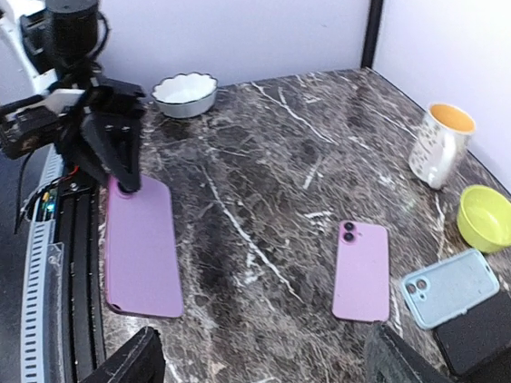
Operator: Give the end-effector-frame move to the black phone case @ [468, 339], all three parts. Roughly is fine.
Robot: right 25 centimetres / down 21 centimetres / forward 12 centimetres
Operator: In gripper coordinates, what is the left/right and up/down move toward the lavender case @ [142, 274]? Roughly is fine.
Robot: left 10 centimetres / down 7 centimetres
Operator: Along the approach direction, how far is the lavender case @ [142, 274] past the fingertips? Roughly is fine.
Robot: approx. 11 centimetres
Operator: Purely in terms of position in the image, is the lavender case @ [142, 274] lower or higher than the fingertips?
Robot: higher
